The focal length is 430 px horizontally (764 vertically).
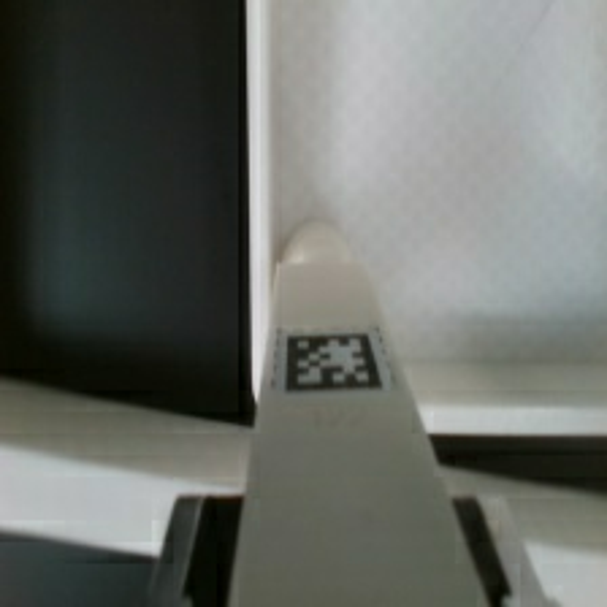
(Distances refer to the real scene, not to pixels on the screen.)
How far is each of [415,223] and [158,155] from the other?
11.0 cm

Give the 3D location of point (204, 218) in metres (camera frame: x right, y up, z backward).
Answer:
(-0.044, 0.020, -0.185)

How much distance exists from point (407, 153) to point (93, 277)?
0.14 metres

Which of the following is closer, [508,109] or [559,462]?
[508,109]

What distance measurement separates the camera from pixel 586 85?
175 millimetres

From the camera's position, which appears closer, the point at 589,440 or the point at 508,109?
the point at 508,109

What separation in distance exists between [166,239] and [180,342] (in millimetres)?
27

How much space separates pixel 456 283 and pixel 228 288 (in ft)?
0.33

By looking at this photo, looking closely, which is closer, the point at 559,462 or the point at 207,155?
the point at 207,155

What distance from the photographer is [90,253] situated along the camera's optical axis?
186 mm

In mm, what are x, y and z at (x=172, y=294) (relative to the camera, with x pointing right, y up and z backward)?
(-60, 1, -191)

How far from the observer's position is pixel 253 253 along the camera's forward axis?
6.60 inches

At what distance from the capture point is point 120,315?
192 mm

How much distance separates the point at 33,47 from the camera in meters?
0.17

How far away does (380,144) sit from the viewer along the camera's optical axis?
178 millimetres

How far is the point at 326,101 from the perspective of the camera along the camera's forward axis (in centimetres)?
17.5

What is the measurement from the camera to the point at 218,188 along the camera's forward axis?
0.598ft

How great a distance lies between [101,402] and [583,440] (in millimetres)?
223

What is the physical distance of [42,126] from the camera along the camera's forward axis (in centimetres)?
17.6

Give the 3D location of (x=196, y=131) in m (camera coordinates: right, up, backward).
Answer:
(-0.046, 0.039, -0.178)

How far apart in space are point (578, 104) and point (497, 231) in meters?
0.04
